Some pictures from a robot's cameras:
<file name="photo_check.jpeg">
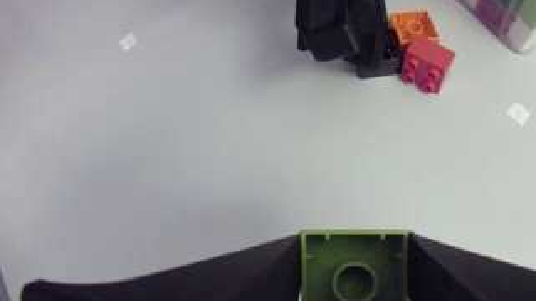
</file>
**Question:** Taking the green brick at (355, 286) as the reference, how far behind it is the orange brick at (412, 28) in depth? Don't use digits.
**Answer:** six inches

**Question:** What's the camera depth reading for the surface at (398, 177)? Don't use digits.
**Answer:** nine inches

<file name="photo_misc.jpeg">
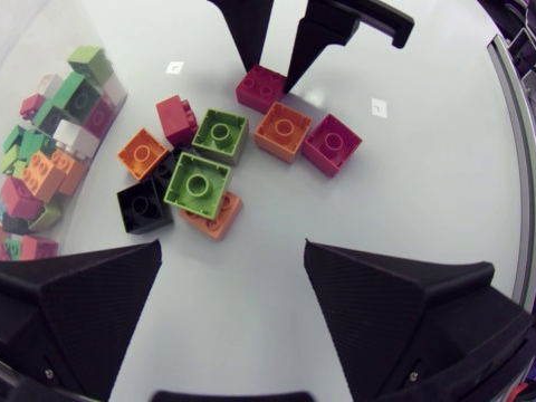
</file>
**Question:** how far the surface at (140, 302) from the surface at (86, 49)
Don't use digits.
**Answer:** seven inches

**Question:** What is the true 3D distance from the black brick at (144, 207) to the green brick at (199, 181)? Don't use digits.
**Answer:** two inches

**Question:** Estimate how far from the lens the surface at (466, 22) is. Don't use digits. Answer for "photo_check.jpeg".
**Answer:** eleven inches

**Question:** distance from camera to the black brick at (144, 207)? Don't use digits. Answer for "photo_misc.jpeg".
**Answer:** seven inches

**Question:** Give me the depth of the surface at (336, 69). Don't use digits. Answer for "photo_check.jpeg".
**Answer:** eleven inches

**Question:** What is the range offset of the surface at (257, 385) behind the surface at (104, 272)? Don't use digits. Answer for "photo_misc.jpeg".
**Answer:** four inches

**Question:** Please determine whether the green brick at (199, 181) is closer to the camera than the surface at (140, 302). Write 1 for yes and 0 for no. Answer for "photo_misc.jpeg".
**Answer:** 0

